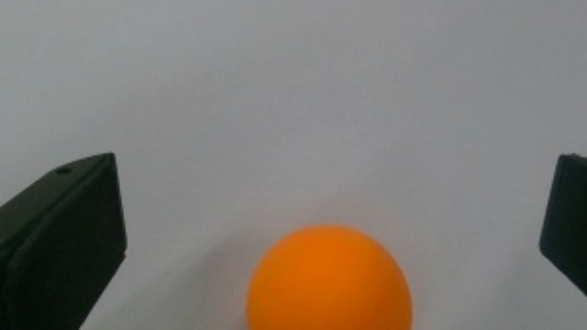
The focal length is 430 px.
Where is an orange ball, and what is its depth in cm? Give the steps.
Location: (328, 297)
Opposite edges: (246, 311), (411, 311)
Size in the image = 411 - 246 = 165 px
True size: about 3.8 cm
Distance from the camera = focal length * true size / size in the image = 430 * 3.8 / 165 = 9.9 cm
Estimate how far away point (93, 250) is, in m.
0.08
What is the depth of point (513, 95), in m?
0.18
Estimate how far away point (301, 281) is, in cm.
9.3
